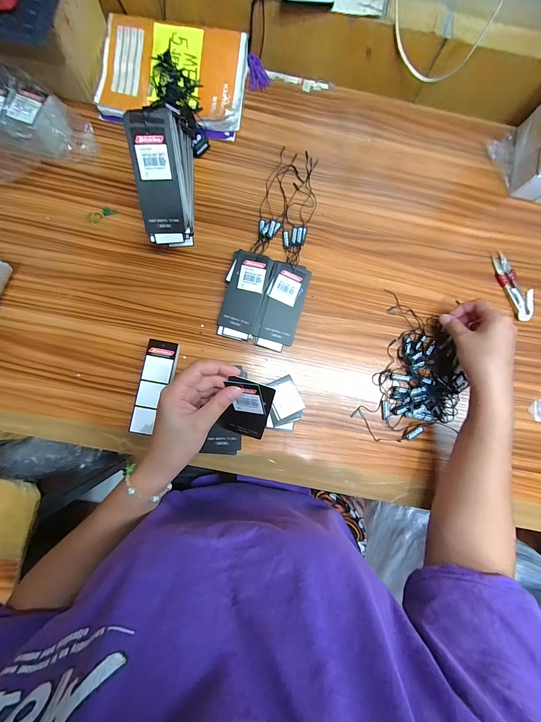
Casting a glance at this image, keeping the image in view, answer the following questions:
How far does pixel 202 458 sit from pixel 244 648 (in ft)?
0.706

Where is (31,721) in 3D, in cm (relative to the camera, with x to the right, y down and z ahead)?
(-12.1, 18.3, 14.4)

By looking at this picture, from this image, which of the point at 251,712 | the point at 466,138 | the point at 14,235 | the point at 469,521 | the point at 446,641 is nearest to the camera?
the point at 251,712

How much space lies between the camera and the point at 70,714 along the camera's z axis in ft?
0.454

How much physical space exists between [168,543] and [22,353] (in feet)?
1.079

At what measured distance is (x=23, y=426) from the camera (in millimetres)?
359

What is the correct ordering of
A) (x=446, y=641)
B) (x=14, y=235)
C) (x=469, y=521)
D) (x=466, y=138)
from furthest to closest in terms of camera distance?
(x=466, y=138), (x=14, y=235), (x=469, y=521), (x=446, y=641)

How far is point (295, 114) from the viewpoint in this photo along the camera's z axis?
44.6 centimetres

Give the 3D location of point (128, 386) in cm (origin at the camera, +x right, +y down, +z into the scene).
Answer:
(-19.6, 3.6, 39.1)

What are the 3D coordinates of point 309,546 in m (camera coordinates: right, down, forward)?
(0.033, 0.156, 0.238)

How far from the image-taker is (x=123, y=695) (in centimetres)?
15.0

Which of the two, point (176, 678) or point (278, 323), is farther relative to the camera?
point (278, 323)

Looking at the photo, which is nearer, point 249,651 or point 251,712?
point 251,712

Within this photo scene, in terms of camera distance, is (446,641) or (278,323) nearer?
(446,641)

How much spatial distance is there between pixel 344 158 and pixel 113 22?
15.05 inches

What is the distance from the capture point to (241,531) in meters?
0.259

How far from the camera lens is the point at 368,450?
0.393m

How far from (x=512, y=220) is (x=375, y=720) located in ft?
1.927

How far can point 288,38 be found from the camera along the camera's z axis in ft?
1.374

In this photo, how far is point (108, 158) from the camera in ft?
1.377

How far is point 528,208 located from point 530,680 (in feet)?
1.836

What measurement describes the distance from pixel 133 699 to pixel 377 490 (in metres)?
0.323

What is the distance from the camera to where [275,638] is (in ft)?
0.589
